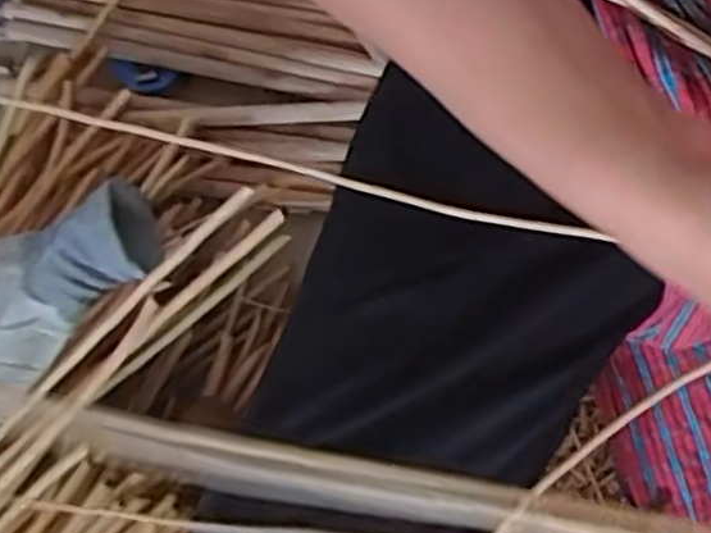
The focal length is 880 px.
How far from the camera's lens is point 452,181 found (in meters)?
0.397

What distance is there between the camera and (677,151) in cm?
26.8

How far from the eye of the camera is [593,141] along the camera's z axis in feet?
0.902

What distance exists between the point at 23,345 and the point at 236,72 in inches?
11.95

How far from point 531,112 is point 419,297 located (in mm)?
120

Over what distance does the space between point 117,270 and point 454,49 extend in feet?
1.203

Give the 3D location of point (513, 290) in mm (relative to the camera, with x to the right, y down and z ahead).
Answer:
(69, 10, 375)

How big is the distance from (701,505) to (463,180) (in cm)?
39.2

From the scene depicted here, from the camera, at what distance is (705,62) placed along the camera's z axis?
1.207 feet

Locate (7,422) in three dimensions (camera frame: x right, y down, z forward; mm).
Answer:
(-208, 97, 619)

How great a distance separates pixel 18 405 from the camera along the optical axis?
0.619 meters

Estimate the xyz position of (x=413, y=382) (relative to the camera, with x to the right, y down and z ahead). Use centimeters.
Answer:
(2.6, 4.8, 37.3)

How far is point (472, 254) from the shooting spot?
1.246 feet

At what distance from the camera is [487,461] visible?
39.2 centimetres

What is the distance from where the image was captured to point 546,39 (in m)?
0.280

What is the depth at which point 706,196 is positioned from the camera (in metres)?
0.258
